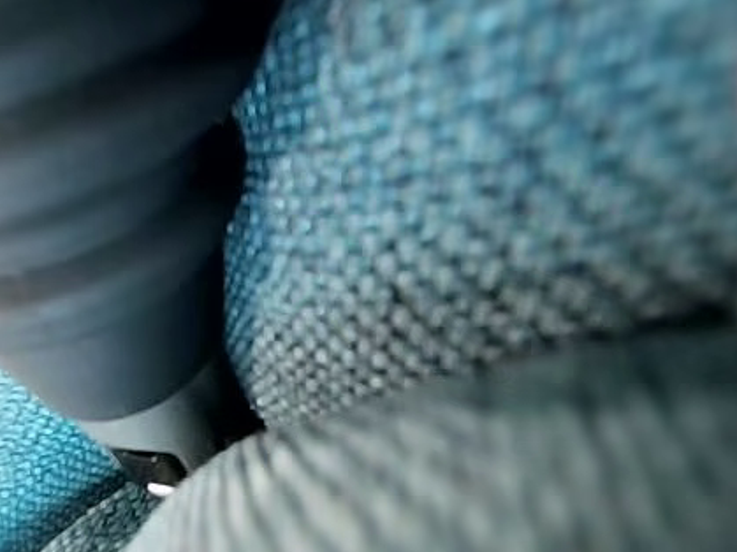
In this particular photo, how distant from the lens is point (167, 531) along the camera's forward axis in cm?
5.9

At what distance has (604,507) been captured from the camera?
43 mm

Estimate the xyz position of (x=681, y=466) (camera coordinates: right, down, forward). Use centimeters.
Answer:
(2.2, 1.4, 4.2)

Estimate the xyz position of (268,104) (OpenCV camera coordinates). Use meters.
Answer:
(-0.011, -0.019, 0.057)

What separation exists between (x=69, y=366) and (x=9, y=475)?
0.03 m

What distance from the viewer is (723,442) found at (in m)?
0.04

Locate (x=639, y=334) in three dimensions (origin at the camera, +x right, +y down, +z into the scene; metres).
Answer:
(0.022, 0.005, 0.048)

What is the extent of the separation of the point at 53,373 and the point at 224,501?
2.6 centimetres

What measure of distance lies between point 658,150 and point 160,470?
0.238 feet

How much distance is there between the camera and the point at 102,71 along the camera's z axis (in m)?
0.04

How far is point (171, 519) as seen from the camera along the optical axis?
0.06 meters

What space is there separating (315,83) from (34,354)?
4.4 centimetres

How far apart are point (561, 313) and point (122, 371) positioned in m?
0.05

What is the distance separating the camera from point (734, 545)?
4.3 centimetres

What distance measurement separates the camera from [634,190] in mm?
46

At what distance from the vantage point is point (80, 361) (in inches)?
2.34

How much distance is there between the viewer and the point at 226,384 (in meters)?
0.07

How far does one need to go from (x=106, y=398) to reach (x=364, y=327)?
0.04 m
